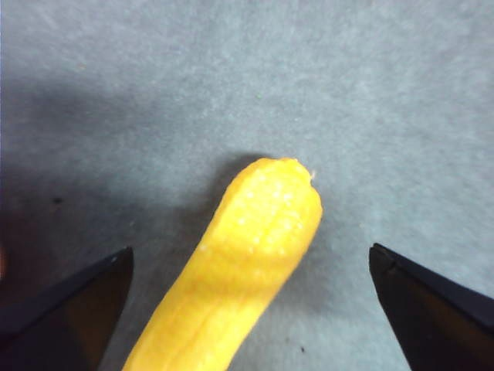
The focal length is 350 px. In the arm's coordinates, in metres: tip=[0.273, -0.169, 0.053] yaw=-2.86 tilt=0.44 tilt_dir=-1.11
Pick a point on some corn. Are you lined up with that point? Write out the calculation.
Corn: at (240, 279)
Spot straight below the gripper: (253, 256)
Offset right in the image ≈ -0.004 m
Offset up in the image ≈ -0.008 m
Image right, in the arm's axes = (cos(yaw), sin(yaw)) = (cos(-2.86), sin(-2.86)) = (-0.961, -0.278)
Image up, in the arm's axes = (-sin(yaw), cos(yaw)) = (0.278, -0.961)
Move = offset right × image right + offset up × image up = -0.004 × (-0.961, -0.278) + (-0.008) × (0.278, -0.961) = (0.002, 0.009) m
Target = tip + move = (0.273, -0.169) + (0.002, 0.009) = (0.275, -0.160) m
Length of the move = √(0.002² + 0.009²) = 0.009 m
Lined up (within 0.02 m)? 0.009 < 0.02, so yes
